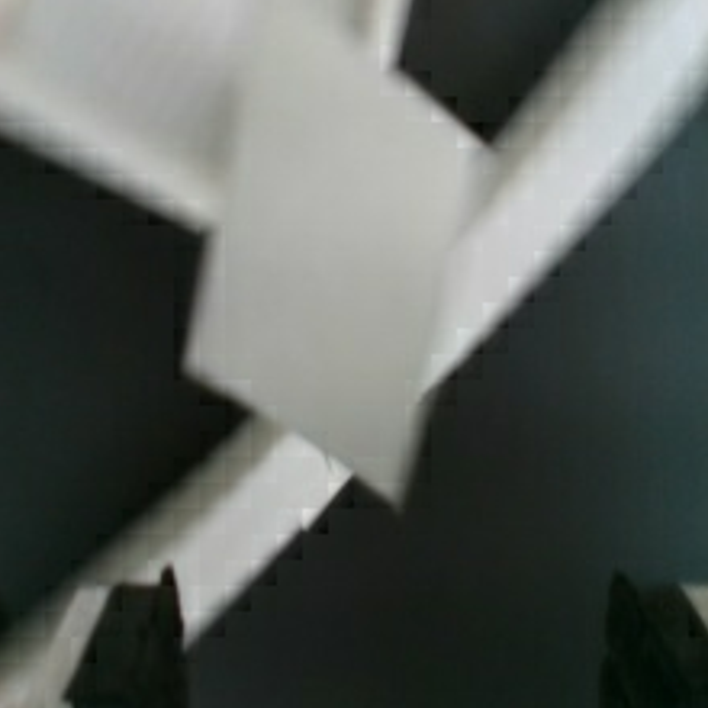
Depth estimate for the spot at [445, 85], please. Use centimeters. 18.7 centimeters.
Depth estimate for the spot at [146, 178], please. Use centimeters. 17.5 centimeters.
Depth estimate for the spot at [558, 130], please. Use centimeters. 18.2 centimeters.
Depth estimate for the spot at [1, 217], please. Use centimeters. 17.6 centimeters.
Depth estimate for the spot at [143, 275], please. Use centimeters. 18.5 centimeters.
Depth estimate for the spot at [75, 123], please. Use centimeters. 17.0 centimeters.
